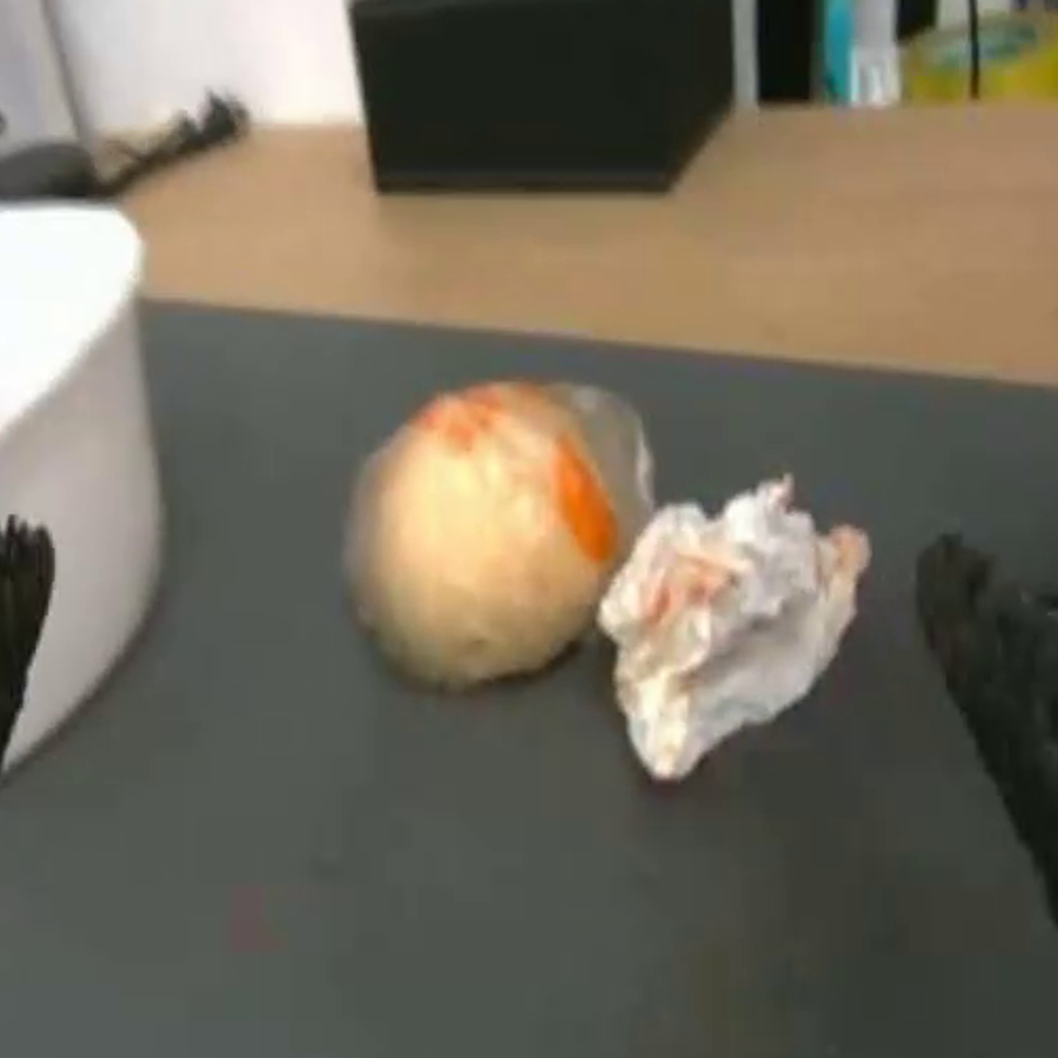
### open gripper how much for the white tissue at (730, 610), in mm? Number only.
58

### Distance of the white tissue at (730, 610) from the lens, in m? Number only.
0.268

